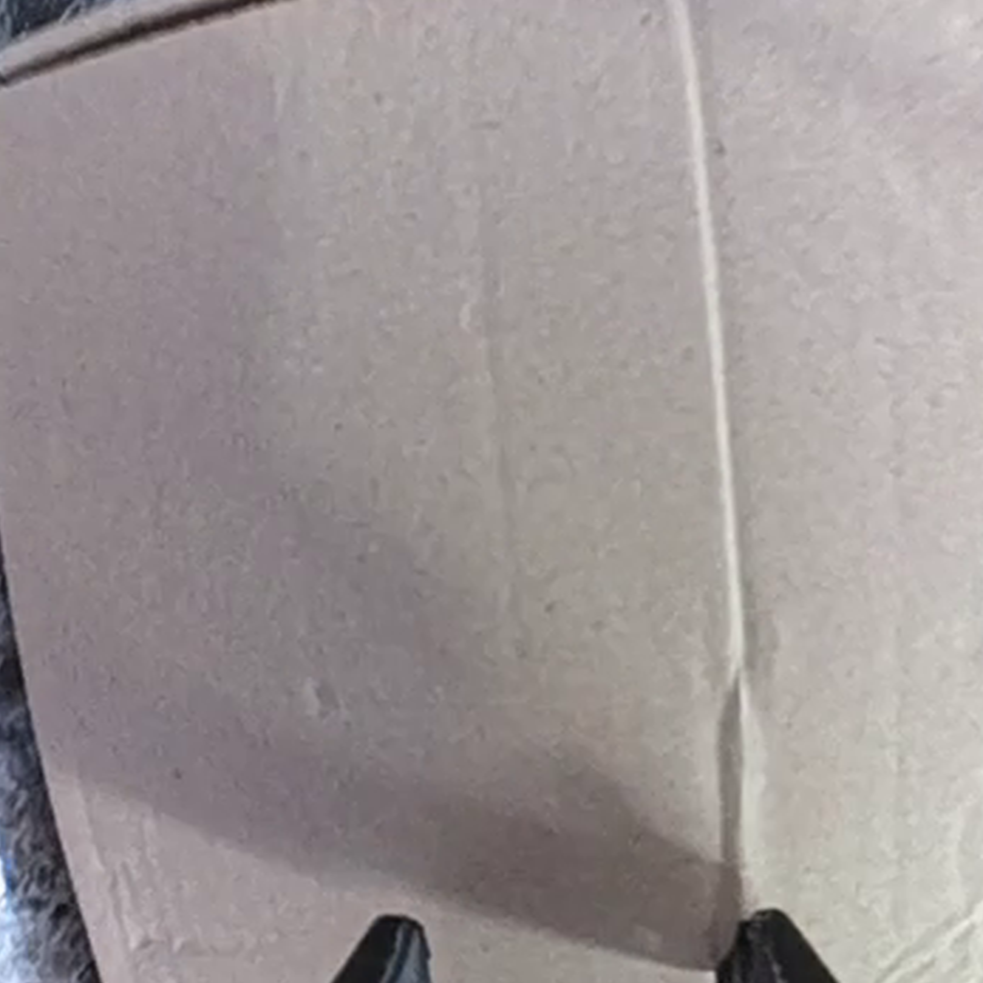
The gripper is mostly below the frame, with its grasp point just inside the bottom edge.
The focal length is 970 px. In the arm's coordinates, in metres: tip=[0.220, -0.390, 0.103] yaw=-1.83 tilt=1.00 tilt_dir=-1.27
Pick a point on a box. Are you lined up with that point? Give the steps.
Box: at (599, 355)
Spot straight below the gripper: (594, 958)
Error right in the picture ≈ -0.005 m
Error up in the picture ≈ 0.062 m
Picture right, in the arm's axes = (cos(yaw), sin(yaw)) = (cos(-1.83), sin(-1.83)) = (-0.256, -0.967)
Picture up, in the arm's axes = (-sin(yaw), cos(yaw)) = (0.967, -0.256)
Move = error right * picture right + error up * picture up = -0.005 * (-0.256, -0.967) + 0.062 * (0.967, -0.256) = (0.061, -0.011) m
Goal = tip + move = (0.220, -0.390) + (0.061, -0.011) = (0.281, -0.401) m
Length of the move = sqrt(0.061^2 + (-0.011)^2) = 0.062 m
Lined up (within 0.02 m)? 0.062 >= 0.02, so no
